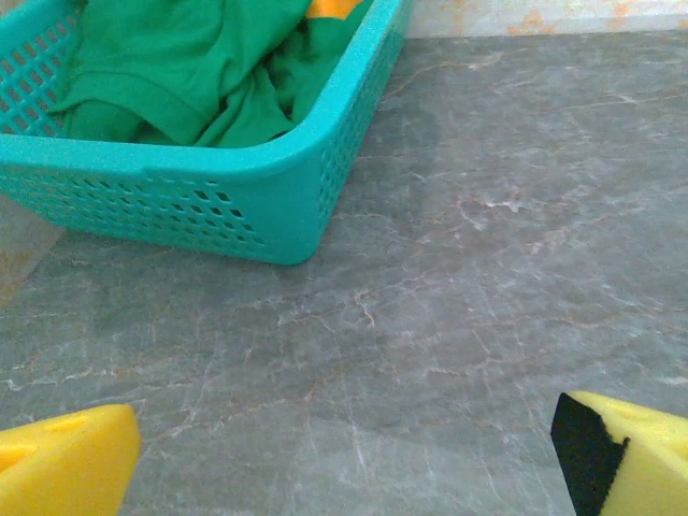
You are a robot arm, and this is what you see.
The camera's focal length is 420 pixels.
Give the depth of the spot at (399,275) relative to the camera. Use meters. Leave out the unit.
0.230
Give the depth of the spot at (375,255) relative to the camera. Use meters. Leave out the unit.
0.242
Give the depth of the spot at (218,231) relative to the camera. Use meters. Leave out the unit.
0.214
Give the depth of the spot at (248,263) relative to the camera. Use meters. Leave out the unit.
0.252
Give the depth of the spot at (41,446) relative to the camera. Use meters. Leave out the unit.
0.072
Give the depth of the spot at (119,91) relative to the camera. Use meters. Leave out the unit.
0.237
